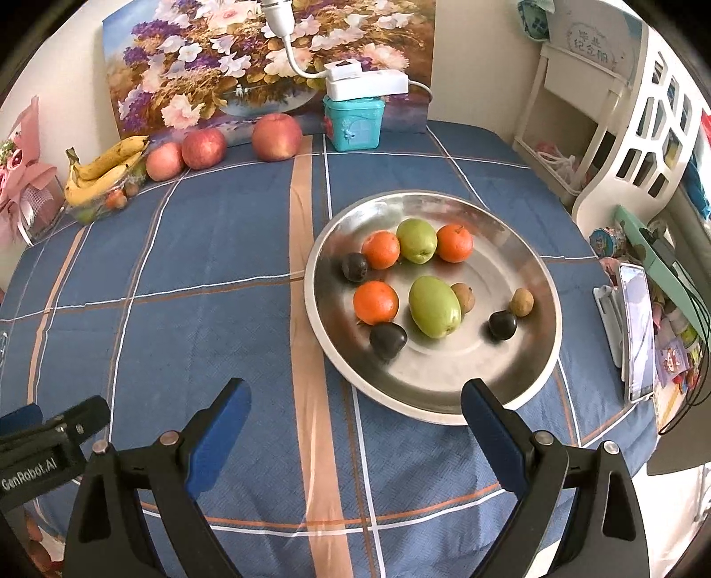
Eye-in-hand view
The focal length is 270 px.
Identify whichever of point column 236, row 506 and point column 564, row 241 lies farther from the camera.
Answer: point column 564, row 241
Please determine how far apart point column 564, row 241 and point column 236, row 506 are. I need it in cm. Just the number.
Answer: 47.8
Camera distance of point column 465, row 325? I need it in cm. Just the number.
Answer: 23.0
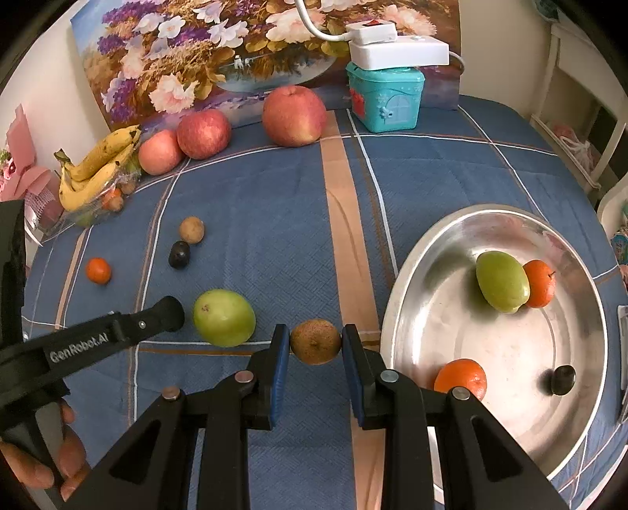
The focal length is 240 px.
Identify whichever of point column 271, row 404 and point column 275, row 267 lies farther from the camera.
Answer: point column 275, row 267
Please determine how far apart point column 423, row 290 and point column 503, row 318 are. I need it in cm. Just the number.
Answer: 8.1
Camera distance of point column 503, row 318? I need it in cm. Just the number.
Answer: 14.5
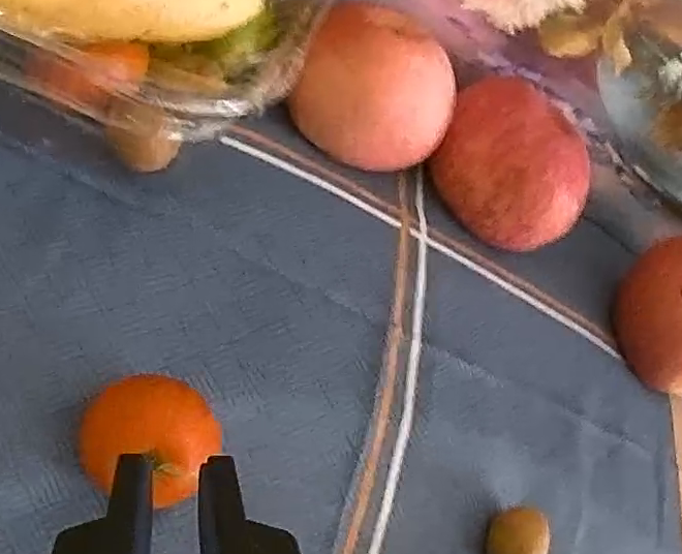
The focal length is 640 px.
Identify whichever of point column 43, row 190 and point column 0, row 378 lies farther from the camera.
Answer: point column 43, row 190
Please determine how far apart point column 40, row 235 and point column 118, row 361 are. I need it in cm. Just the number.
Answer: 4.8
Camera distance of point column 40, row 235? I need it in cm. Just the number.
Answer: 18.4
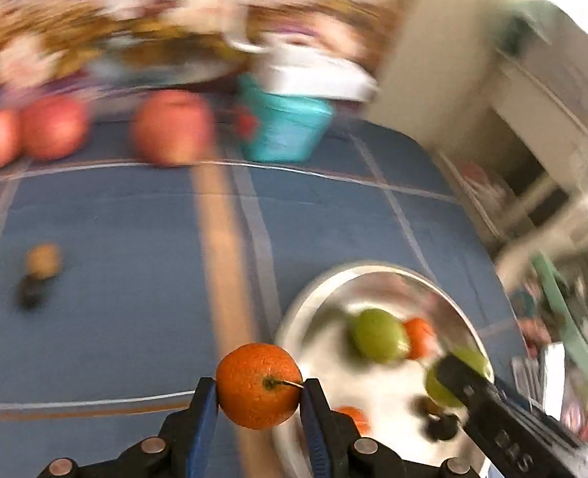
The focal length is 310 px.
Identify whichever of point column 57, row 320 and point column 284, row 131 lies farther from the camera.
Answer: point column 284, row 131
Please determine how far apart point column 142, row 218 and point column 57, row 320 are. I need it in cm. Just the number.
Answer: 11.1
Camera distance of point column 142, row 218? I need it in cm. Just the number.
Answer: 24.4
